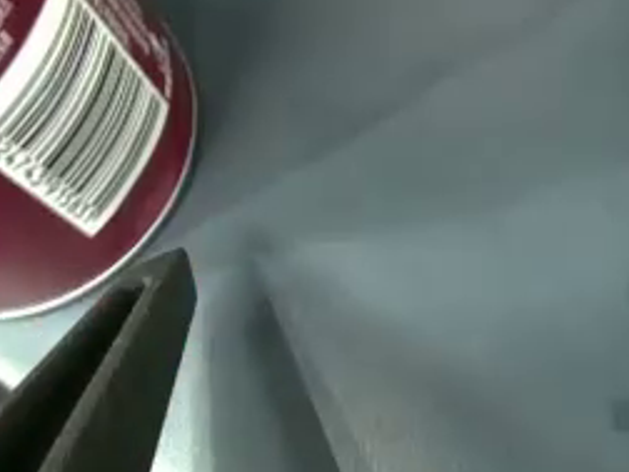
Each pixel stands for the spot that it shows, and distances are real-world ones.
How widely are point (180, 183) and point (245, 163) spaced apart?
13 mm

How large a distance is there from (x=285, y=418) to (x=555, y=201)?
0.059 m

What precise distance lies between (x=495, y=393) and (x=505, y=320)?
0.48 inches

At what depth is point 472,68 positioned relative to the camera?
0.482ft

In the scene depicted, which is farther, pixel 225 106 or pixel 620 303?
pixel 225 106

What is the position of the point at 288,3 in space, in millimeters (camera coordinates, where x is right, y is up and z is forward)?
(-4, 43, 160)

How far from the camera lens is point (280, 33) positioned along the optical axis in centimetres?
15.9

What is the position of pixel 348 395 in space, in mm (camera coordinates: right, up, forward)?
(6, -28, 139)

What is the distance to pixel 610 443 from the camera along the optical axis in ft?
0.411

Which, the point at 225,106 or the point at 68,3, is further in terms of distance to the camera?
the point at 225,106

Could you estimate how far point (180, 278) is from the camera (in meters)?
0.130

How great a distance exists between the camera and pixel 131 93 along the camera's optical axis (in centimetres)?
13.8

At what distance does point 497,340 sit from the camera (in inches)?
5.22

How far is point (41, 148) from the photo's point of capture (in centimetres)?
12.7

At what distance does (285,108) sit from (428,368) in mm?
54

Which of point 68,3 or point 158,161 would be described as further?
point 158,161

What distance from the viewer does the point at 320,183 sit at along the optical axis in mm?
147

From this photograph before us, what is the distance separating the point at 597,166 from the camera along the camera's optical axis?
5.31 inches

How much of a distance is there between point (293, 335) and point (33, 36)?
0.200 ft

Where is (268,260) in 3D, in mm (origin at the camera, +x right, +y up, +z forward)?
(-7, -5, 148)
